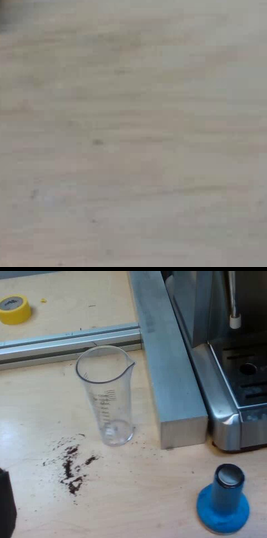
Between the point at column 2, row 247 and the point at column 126, row 52, what's the distance (cm)? Just the number.
=> 9.5
Between the point at column 168, row 8 and the point at column 12, row 204, what's the distance (cm)? Just the number.
=> 10.6
Between the point at column 128, row 132 and the point at column 47, row 121, what's the distance (cm)? Just the number.
=> 3.4
Distance of the point at column 47, row 121 from the lens (cm)? Just the number.
=> 33.1
Depth of the point at column 12, row 204 from the viewer (cm)? Just the number.
=> 31.5
Camera-to-point at column 126, row 52 range (cm)? Just the number.
=> 33.9
Say the depth of the point at column 2, row 247. Measure in cm. Just the number.
=> 30.7
